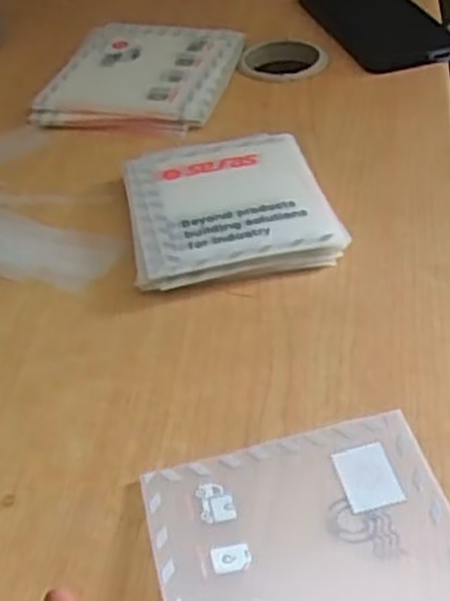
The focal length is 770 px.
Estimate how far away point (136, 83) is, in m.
0.540
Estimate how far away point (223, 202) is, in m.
0.419
